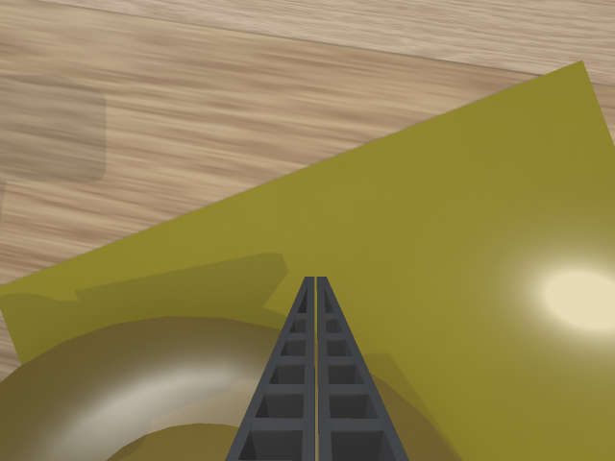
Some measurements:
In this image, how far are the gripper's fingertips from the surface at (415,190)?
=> about 2.2 inches
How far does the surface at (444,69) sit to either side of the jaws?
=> right by 2.0 inches
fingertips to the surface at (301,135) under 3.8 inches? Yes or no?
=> yes
